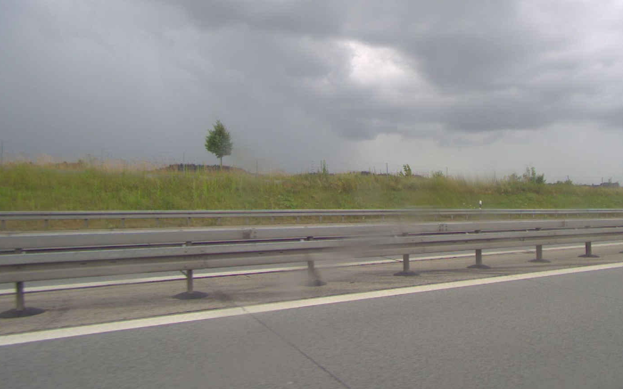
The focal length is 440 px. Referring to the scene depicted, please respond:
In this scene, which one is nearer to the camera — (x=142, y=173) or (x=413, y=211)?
(x=142, y=173)

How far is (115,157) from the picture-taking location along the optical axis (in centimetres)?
2296

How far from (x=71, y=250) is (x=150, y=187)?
16.9 meters

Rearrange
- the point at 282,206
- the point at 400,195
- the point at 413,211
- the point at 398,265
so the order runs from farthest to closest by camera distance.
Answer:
the point at 400,195 > the point at 413,211 > the point at 282,206 > the point at 398,265

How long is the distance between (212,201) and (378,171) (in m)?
12.1

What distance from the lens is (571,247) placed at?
12573 mm

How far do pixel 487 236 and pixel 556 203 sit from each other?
29720 mm

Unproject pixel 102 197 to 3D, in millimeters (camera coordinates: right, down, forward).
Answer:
(-9564, 104, 20865)

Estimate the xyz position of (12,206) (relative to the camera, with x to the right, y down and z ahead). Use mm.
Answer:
(-6865, 274, 10608)

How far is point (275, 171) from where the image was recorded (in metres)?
26.7

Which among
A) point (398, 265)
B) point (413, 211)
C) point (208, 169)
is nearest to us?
point (398, 265)

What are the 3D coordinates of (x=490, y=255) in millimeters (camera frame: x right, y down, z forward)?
(4500, 1472, 10794)

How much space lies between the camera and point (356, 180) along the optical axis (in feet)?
92.1

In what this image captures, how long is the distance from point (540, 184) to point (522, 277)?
33.6 metres

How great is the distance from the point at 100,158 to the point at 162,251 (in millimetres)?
18699

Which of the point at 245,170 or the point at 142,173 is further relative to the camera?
the point at 245,170

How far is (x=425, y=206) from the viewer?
2623 cm

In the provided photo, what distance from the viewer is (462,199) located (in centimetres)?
3055

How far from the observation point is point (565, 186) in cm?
3805

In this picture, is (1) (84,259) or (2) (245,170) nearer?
(1) (84,259)

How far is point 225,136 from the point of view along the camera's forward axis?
31.3m

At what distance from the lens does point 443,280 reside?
23.3 ft

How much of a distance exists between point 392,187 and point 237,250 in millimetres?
23495
